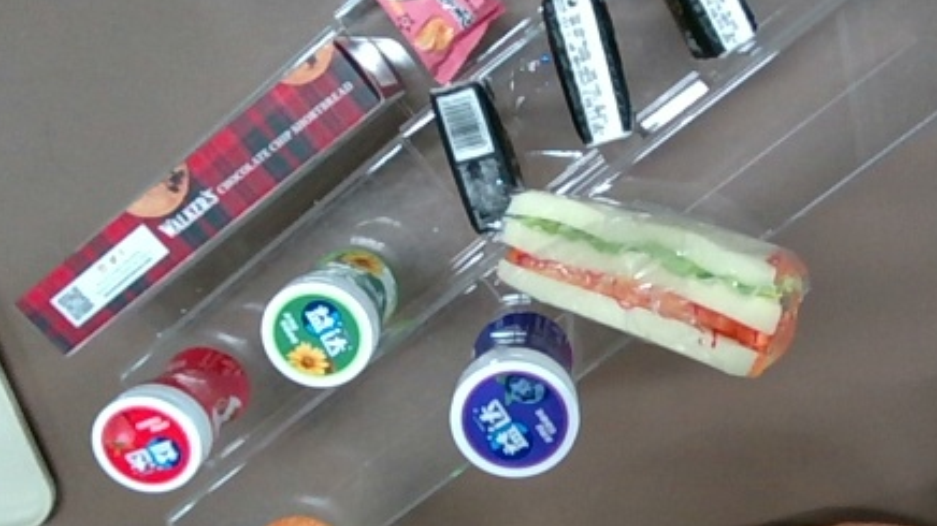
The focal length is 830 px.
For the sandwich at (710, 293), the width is 5.3 cm.
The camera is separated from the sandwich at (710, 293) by 33.0 cm.
